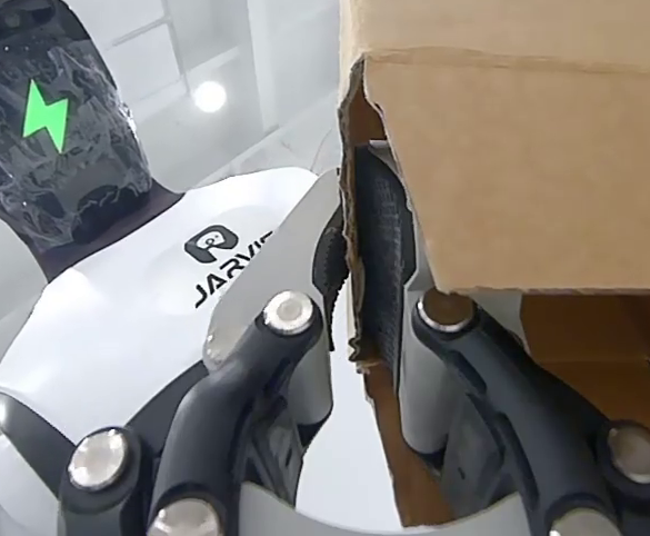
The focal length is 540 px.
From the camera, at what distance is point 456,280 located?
0.208ft

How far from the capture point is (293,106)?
4.675 m

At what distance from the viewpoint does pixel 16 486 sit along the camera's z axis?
1.223 ft

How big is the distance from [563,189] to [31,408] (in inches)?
14.62

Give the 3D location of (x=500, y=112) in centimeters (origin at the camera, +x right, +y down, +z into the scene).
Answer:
(2.6, -2.4, 7.8)

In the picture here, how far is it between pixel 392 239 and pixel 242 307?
3.0 centimetres

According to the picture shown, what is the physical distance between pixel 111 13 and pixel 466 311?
3759mm

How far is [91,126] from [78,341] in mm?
199

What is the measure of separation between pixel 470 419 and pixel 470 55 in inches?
2.30

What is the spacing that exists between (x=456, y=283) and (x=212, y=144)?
4.518 metres

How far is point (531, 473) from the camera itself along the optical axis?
0.066 m

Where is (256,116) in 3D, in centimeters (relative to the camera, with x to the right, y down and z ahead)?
(-61.5, -126.7, 449.1)

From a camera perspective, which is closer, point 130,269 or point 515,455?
point 515,455

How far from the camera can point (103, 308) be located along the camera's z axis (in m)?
0.369

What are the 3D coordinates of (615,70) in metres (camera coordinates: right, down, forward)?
(0.051, -0.034, 0.085)

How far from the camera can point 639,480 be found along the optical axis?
2.54 inches

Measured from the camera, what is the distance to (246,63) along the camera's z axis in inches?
163.30

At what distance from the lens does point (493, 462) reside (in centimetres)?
7.4

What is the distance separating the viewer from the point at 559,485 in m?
0.063
